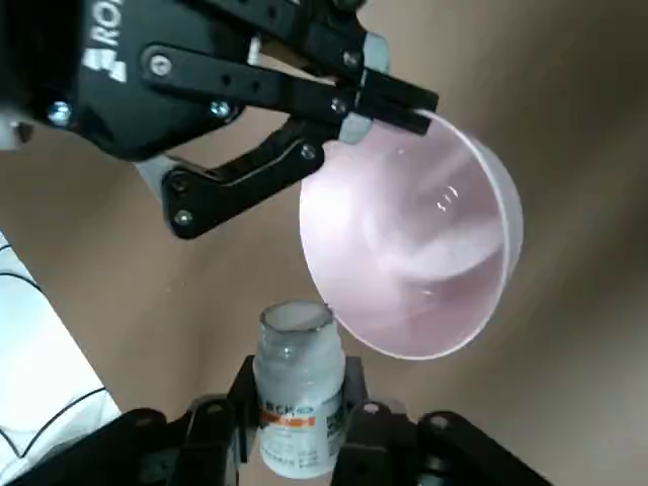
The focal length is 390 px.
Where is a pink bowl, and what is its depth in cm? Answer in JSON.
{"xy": [409, 238], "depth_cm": 22.6}
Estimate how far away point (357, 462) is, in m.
0.08
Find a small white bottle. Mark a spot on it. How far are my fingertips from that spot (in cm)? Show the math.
Where the fingertips would meet: at (305, 376), depth ≈ 15.6 cm
Small white bottle: at (299, 390), depth ≈ 12.1 cm
Ahead = object depth − fingertip depth = 12.1 − 15.6 = -3.5 cm
Right of the fingertips ≈ 0.0 cm
Down from the fingertips ≈ -0.7 cm
Straight-line distance = √(ahead² + right² + down²) = √((-3.5)² + 0.0² + (-0.7)²) = 3.6 cm
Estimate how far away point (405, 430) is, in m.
0.10
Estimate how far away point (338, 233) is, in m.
0.23
